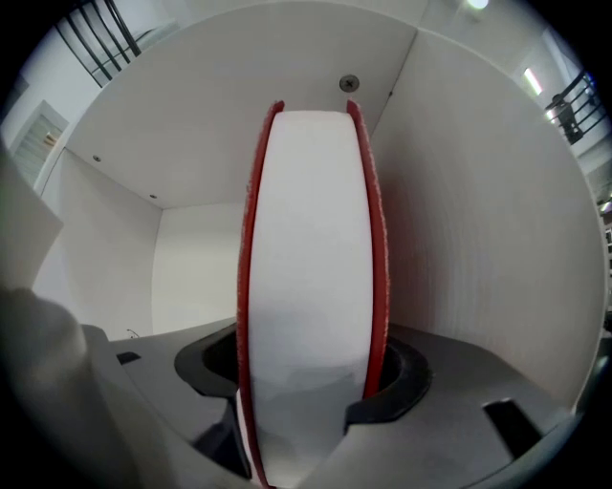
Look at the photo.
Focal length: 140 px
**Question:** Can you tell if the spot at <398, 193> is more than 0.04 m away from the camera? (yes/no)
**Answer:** Yes

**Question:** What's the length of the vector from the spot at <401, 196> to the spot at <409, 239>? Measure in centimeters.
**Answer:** 3.0 cm

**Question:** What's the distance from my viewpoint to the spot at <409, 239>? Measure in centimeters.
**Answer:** 8.0 cm

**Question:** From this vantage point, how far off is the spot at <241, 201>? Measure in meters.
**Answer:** 0.245 m

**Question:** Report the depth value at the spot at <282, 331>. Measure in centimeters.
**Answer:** 5.2 cm

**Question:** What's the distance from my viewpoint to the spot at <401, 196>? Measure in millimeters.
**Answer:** 86 mm

